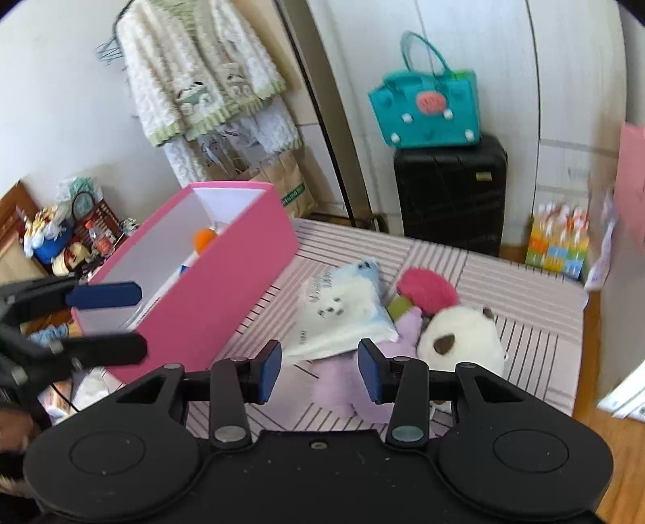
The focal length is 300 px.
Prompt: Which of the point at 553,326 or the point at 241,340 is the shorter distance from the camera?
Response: The point at 553,326.

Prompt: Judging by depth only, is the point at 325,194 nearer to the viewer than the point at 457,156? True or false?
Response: False.

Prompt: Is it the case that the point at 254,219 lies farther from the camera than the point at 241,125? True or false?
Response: False.

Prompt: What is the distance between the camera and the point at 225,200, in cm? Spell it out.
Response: Forty-three centimetres.

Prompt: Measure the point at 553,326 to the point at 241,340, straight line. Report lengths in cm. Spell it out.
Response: Thirty-five centimetres.

